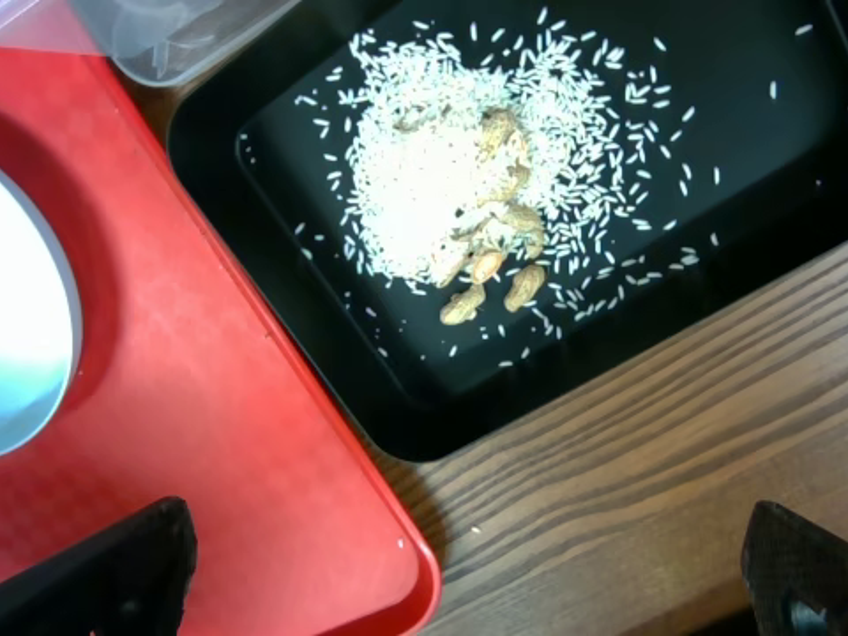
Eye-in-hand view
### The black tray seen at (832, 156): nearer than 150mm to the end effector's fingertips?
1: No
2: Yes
1

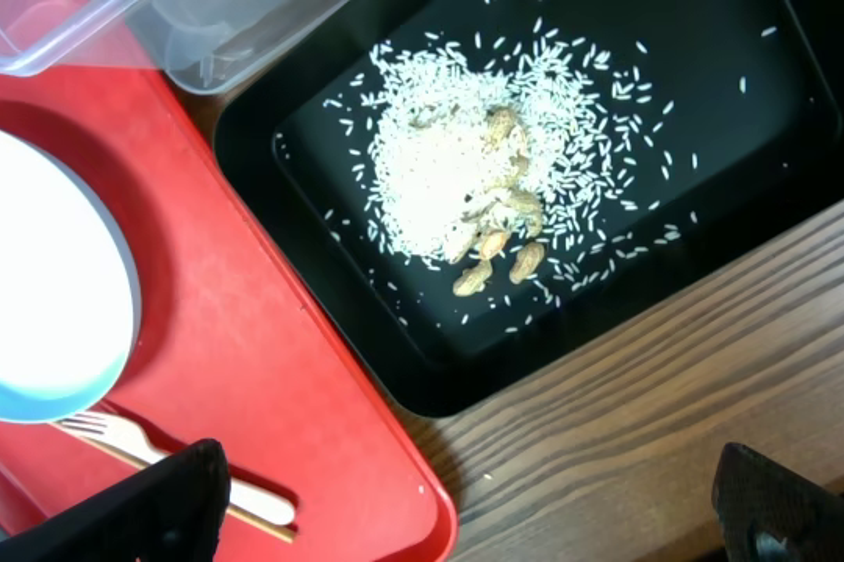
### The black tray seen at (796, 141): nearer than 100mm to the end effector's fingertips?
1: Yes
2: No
2

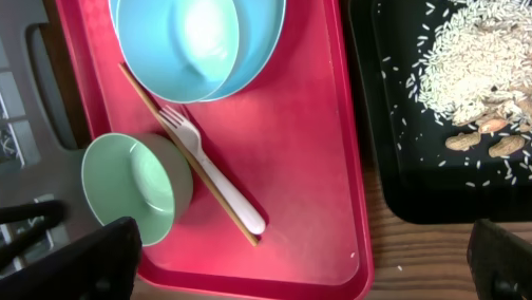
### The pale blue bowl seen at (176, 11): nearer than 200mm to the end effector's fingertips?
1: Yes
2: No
2

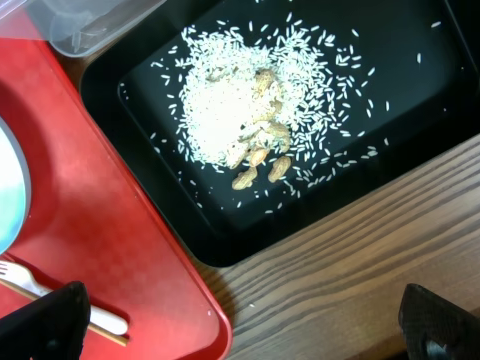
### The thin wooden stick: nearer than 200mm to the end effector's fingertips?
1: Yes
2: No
2

